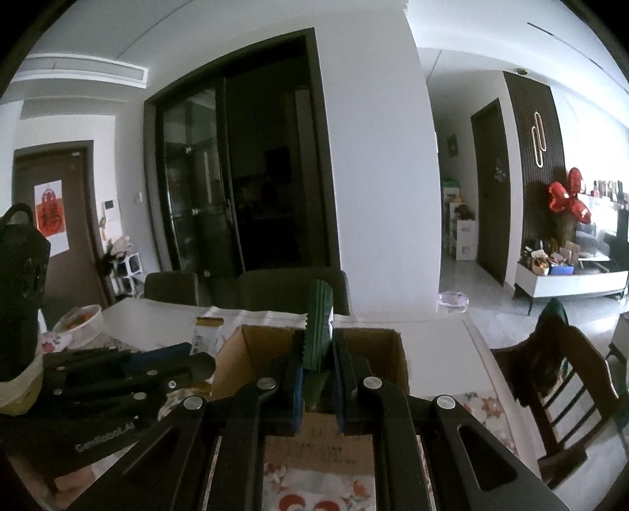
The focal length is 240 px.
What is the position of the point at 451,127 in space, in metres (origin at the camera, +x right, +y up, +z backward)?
(2.138, 2.296, -2.955)

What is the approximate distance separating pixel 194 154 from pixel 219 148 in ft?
0.85

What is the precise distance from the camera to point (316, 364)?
3.81 inches

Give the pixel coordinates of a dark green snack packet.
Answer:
[319,322]

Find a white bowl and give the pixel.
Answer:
(79, 322)

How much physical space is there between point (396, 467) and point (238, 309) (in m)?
0.76

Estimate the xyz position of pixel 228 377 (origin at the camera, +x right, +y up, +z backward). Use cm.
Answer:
(-12.4, -14.7, -29.6)

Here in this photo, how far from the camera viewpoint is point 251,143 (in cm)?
144.5

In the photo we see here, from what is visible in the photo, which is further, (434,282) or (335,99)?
(434,282)

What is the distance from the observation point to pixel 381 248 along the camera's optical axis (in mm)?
1335

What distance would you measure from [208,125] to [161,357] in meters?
1.84

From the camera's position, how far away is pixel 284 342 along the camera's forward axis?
33.9 cm

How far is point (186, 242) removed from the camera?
179.2 cm

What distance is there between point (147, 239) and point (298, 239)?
136.9 centimetres

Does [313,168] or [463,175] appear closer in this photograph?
[313,168]

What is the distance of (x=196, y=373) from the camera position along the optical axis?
0.12m

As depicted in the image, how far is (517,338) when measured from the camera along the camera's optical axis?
1.33 metres

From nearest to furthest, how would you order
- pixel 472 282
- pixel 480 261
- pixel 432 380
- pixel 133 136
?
pixel 432 380 → pixel 133 136 → pixel 472 282 → pixel 480 261

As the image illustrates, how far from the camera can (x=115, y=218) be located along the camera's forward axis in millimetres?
1712

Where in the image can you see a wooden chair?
(591,364)
